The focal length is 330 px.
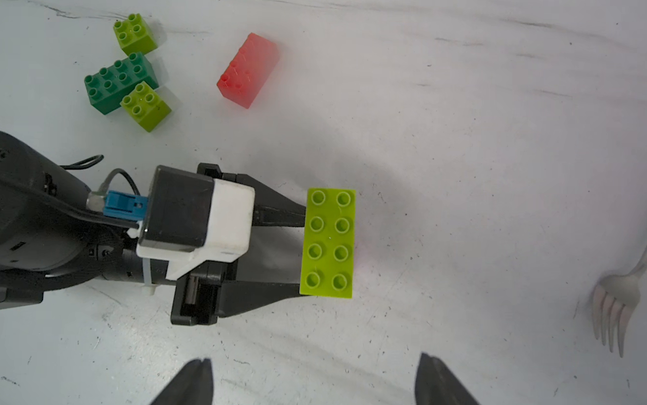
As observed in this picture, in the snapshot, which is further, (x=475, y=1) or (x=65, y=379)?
(x=475, y=1)

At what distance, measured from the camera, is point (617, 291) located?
0.26 metres

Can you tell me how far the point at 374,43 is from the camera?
1.099ft

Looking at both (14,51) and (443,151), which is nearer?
(443,151)

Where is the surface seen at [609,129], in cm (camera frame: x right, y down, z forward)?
(25.2, -6.0, 29.7)

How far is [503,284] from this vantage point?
0.886 ft

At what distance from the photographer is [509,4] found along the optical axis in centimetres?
33.8

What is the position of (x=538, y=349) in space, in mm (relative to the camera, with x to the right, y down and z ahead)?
(162, 103, 257)

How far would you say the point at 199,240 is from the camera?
5.93 inches

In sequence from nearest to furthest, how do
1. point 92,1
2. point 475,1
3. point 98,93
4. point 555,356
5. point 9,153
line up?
1. point 9,153
2. point 555,356
3. point 98,93
4. point 475,1
5. point 92,1

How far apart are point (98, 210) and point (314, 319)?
17.2 centimetres

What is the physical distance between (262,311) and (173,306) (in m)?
0.08

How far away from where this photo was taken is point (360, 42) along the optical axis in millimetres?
336

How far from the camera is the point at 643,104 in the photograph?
0.30 m

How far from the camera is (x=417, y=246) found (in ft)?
0.92

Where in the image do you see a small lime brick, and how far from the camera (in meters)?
[146, 106], 0.312 meters

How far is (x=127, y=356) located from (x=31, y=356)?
0.286 feet

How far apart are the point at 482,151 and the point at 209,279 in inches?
9.84
